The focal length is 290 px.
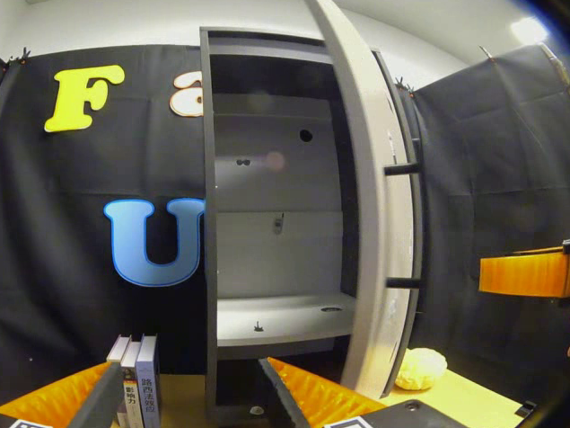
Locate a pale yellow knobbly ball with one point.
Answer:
[420, 369]

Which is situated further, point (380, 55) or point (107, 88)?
point (107, 88)

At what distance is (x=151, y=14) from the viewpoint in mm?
895

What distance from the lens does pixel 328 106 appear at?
0.816 m

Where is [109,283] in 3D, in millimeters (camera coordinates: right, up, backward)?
(-519, -243, -722)

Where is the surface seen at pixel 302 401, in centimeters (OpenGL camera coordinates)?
(1.6, -9.1, -10.3)

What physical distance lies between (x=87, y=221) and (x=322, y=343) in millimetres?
818

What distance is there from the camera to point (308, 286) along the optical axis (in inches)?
29.52

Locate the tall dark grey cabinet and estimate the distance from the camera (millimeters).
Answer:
(209,225), 397 millimeters

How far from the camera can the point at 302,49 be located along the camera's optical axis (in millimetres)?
521

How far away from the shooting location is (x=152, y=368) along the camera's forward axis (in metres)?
0.426

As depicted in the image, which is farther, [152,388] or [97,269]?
[97,269]

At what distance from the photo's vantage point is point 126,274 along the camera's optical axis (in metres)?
0.743

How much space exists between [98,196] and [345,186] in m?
0.727

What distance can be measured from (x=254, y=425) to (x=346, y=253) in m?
0.557

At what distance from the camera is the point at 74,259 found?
0.690 metres

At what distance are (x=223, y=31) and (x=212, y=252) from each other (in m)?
0.481

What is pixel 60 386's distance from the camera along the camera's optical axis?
3.05 inches

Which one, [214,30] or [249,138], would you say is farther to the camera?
[249,138]
